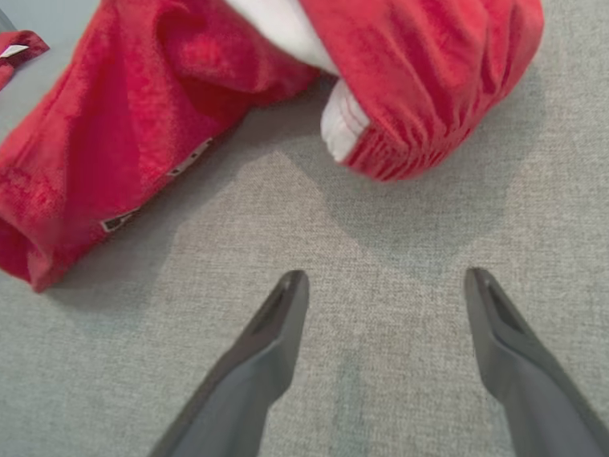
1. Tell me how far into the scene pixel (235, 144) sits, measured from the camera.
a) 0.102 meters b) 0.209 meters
b)
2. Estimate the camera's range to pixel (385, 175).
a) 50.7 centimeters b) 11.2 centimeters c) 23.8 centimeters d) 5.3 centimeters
b)
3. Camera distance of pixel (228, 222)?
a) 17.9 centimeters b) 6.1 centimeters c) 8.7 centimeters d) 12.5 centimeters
a)
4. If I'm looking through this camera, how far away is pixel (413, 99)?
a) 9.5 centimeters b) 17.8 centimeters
a)
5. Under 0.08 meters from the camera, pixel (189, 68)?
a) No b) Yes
a)
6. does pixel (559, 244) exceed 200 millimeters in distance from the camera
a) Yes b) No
b)
